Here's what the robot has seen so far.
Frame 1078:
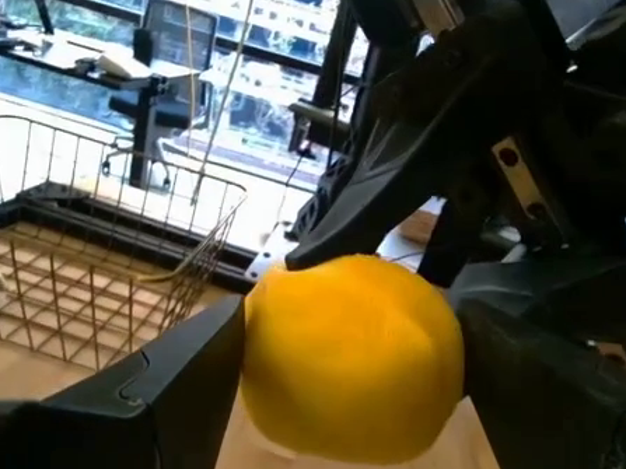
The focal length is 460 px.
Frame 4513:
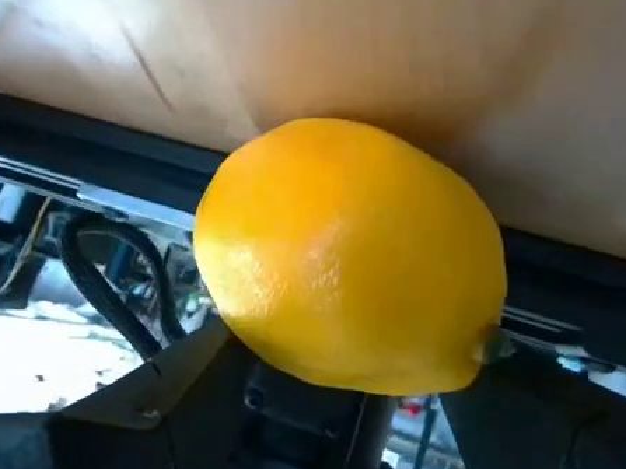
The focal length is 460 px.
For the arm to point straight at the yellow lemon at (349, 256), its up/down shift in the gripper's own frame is 27 millimetres up.
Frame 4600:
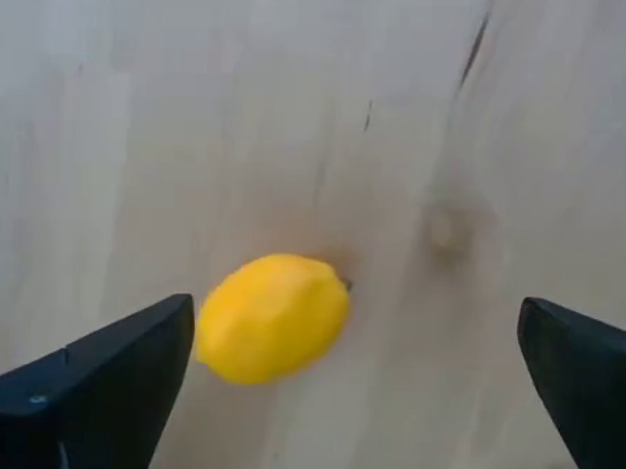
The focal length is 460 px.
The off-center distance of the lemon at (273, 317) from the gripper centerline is 21 millimetres left.
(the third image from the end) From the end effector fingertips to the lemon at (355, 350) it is 20 millimetres.
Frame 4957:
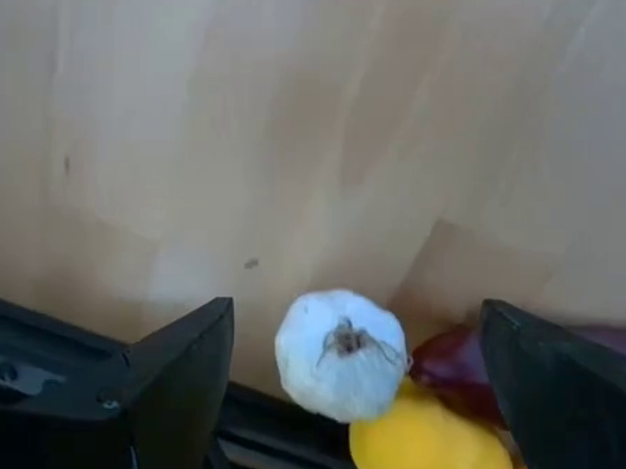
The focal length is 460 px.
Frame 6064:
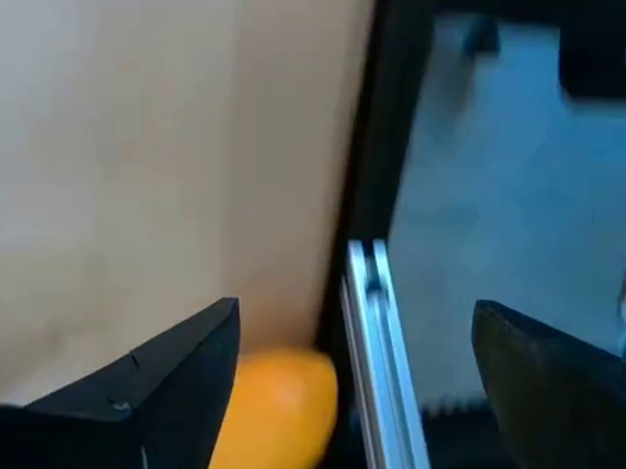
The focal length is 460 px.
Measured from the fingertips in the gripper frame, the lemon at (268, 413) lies 25 millimetres left, 83 millimetres down and 62 millimetres forward.
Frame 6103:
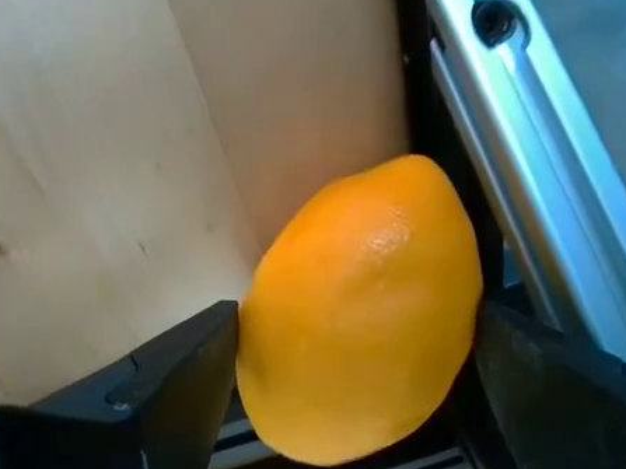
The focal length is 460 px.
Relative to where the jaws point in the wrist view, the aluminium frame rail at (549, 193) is 34 millimetres up.
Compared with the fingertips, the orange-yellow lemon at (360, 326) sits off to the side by 2 millimetres right.
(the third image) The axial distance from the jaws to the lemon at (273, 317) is 59 millimetres.
